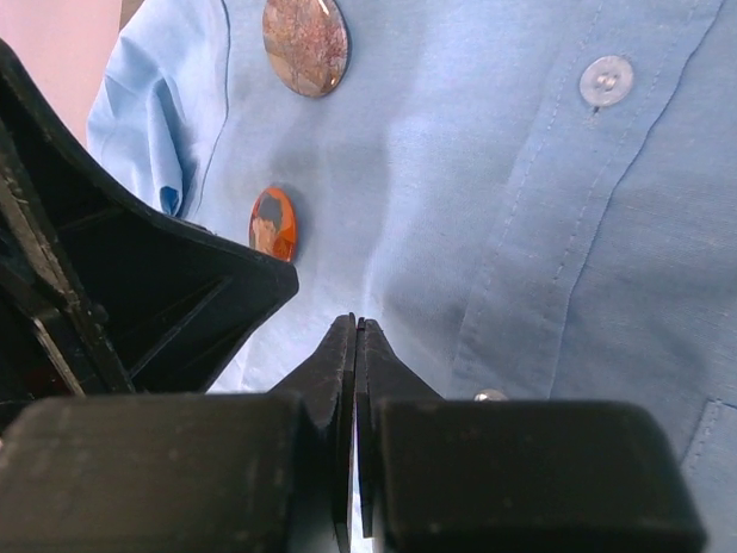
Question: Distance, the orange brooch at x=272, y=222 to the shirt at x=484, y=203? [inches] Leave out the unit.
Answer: 4.1

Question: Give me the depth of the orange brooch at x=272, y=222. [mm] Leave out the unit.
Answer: 205

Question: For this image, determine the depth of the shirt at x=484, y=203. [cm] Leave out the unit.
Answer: 13.4

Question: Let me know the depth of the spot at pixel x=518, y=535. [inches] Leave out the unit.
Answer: 1.1

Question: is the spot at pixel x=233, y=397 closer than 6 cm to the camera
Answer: yes

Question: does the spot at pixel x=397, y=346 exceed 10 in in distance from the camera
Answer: no

